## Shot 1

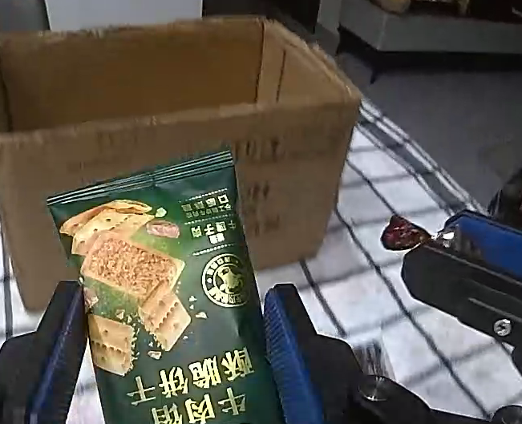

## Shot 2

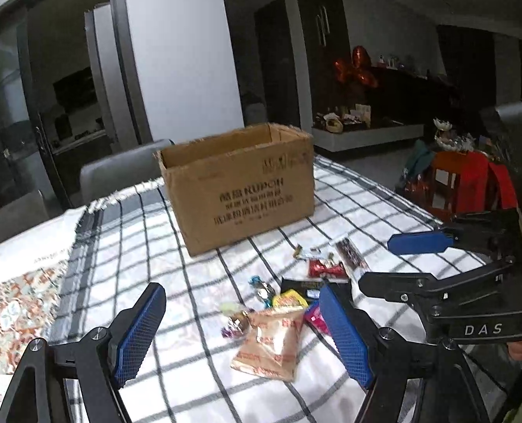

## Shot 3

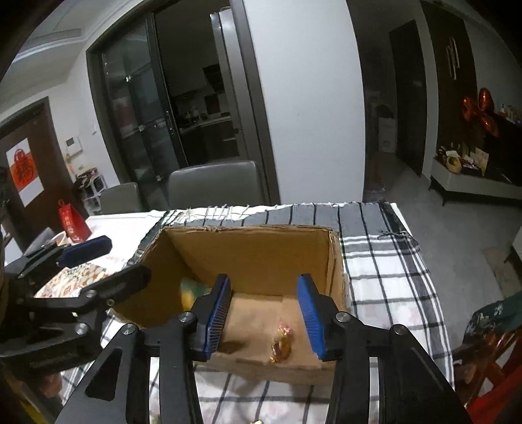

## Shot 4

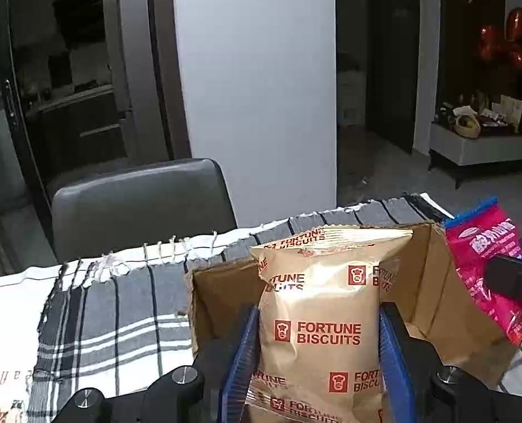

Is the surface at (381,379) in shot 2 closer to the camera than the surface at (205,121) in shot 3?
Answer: Yes.
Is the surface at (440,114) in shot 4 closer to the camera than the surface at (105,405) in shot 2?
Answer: No.
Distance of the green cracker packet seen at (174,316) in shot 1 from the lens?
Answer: 11.4 centimetres.
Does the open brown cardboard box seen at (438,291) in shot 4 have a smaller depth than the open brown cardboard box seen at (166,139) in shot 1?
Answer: No.
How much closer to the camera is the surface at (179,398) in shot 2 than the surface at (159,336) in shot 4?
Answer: 22.9 centimetres.
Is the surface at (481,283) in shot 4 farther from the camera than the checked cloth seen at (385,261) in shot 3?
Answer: No.
